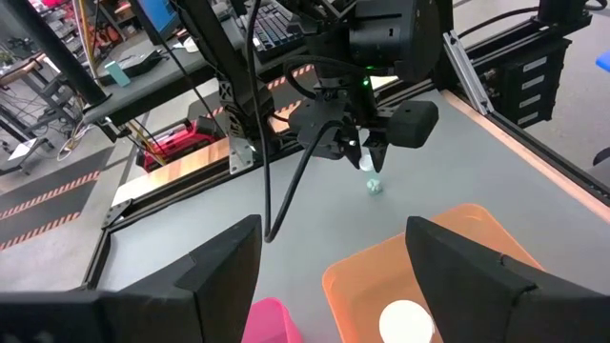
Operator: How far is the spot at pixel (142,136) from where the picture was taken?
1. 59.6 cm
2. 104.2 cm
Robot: 2
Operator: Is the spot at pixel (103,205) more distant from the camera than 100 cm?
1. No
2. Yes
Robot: 2
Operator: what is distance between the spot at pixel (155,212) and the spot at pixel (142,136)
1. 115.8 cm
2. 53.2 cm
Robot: 2
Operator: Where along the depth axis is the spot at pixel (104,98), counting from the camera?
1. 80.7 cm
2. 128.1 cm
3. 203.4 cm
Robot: 1
